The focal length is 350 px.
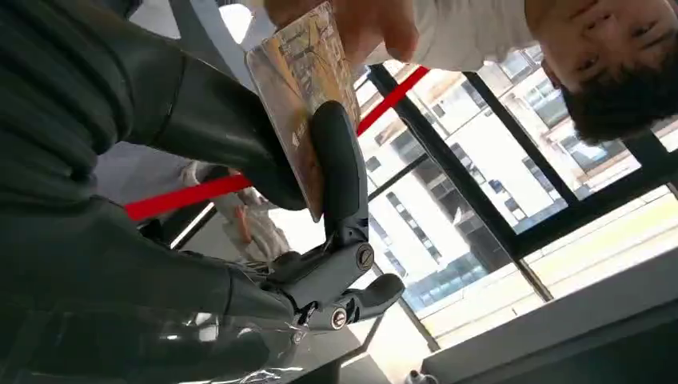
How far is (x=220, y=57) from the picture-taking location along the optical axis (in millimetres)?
1240

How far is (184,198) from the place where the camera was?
1.017 metres

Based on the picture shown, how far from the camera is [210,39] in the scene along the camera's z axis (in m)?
1.245

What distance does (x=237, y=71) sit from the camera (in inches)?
50.50

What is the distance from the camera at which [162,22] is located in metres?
1.411

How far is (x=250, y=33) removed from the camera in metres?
1.883

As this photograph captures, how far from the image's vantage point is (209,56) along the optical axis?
1.251m
